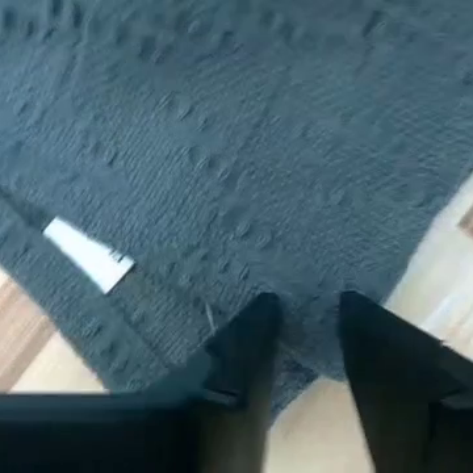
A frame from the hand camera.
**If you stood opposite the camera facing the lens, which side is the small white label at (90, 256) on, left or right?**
Right.

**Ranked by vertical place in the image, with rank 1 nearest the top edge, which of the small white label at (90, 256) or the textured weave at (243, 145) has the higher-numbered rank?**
The small white label.

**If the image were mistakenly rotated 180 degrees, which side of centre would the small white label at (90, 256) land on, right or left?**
Right.

